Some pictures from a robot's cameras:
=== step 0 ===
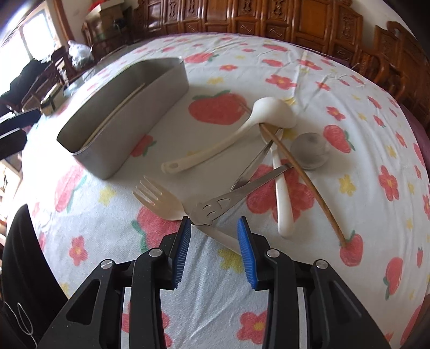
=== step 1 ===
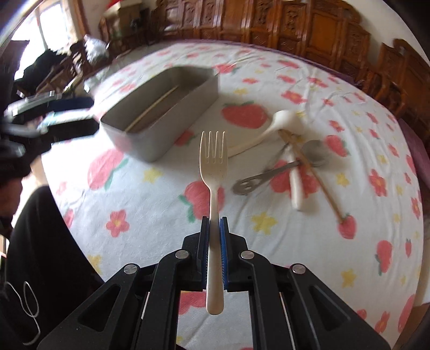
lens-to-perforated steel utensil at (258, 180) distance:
8 inches.
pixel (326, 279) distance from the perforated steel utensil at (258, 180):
6 inches.
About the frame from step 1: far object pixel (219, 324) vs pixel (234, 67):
Pixel (234, 67).
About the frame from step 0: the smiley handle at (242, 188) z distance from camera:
6 inches.
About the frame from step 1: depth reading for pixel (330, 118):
10 inches.
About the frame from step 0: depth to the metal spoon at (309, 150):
6 inches.
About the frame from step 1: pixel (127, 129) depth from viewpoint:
10 inches.
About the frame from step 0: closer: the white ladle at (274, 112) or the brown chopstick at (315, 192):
The brown chopstick.
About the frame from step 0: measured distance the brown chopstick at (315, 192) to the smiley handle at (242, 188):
3 inches.
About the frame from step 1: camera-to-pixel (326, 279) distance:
5 inches.
